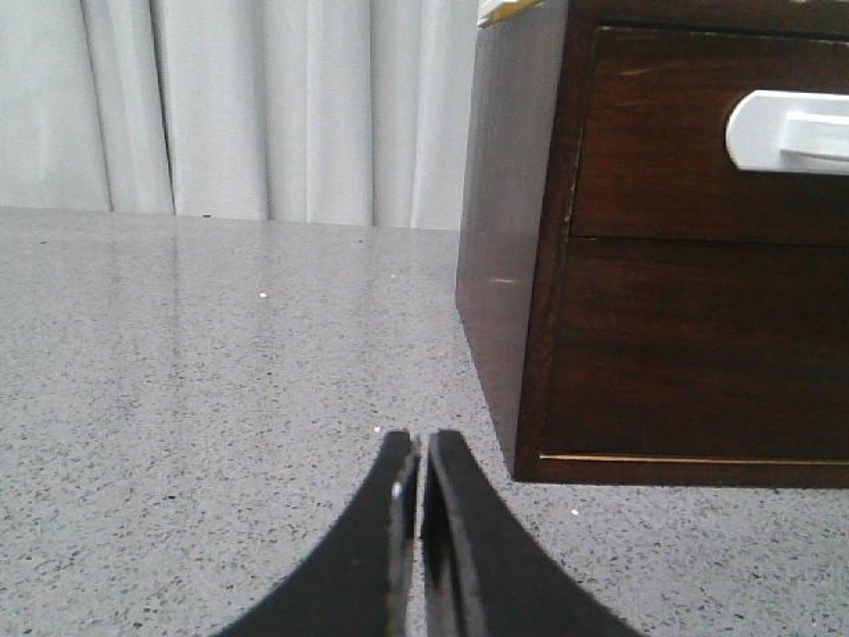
Q: Swinging the camera left or right: which one points it more at the white handle?
A: right
Q: If the gripper pulled the white handle sideways toward itself, which way would the white handle slide, right or left, from the camera's view?
A: left
